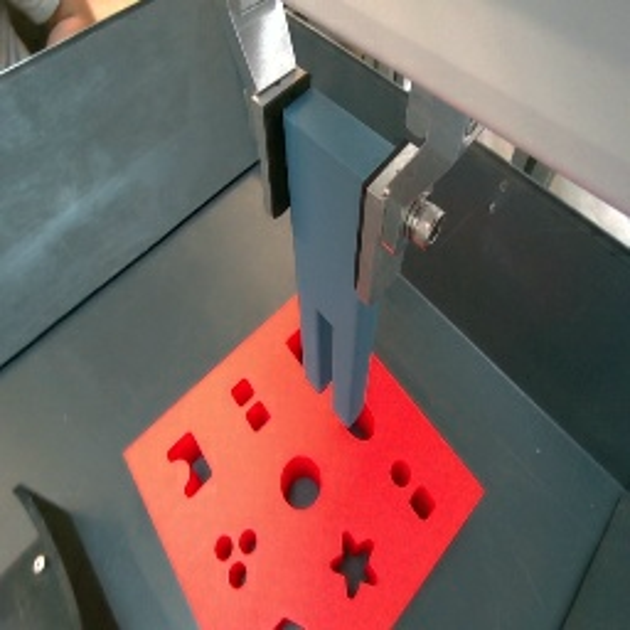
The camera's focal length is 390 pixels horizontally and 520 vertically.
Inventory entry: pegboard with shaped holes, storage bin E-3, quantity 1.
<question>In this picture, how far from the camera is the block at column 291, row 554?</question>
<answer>It's roughly 30.9 centimeters from the lens.</answer>
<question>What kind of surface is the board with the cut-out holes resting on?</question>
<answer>It is resting on a flat, dark grey surface with raised walls around it.</answer>
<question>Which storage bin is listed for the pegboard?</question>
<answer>Bin E-3</answer>
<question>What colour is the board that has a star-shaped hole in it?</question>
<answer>The board is red.</answer>
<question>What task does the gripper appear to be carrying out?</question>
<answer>It appears to be fitting a two-pronged piece into matching holes in a board.</answer>
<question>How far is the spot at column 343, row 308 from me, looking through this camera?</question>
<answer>Approximately 15.9 centimeters.</answer>
